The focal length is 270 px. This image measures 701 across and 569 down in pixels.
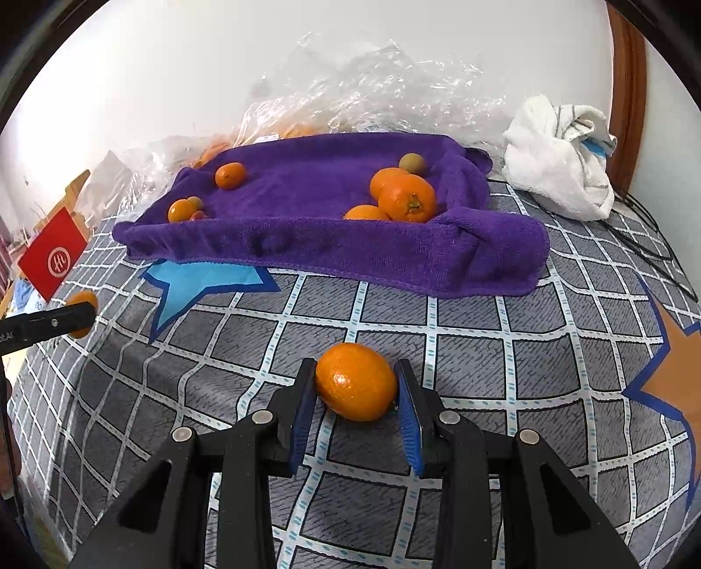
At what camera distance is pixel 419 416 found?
0.078 m

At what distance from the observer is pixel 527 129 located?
0.202m

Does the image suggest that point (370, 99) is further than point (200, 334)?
Yes

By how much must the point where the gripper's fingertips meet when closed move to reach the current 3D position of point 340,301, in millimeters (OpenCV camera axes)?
(-10, -35, 32)

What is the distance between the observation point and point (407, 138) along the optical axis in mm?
271

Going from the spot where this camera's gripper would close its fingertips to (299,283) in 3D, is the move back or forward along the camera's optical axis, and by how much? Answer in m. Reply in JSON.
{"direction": "forward", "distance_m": 0.046}

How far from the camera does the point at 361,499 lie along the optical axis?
0.289 ft

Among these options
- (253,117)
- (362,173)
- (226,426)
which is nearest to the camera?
(226,426)

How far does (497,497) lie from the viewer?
0.253ft

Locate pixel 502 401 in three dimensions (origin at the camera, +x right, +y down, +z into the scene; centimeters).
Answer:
(6.9, 4.8, 10.7)

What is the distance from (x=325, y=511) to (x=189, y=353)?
0.123 meters

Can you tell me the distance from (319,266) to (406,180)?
0.276 feet

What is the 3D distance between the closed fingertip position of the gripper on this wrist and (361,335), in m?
0.022

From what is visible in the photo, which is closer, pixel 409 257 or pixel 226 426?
pixel 226 426

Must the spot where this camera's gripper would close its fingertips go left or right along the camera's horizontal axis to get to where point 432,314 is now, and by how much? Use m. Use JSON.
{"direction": "right", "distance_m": 0.041}

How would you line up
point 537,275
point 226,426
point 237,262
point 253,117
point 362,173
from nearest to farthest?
point 226,426 < point 537,275 < point 237,262 < point 362,173 < point 253,117

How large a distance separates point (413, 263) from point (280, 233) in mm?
87

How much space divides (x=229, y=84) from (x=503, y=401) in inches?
24.41

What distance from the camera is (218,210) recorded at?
26.0cm

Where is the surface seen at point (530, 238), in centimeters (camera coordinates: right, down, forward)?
(9.8, -3.3, 12.6)

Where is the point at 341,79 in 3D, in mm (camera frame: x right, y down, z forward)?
(-22, -346, 324)

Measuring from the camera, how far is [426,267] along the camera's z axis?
0.148m

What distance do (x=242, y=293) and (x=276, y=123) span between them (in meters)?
0.350

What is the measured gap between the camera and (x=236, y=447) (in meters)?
0.061

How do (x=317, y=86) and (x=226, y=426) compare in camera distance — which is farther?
(x=317, y=86)

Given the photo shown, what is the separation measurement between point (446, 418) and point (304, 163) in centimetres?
33.1

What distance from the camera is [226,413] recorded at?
0.118 meters
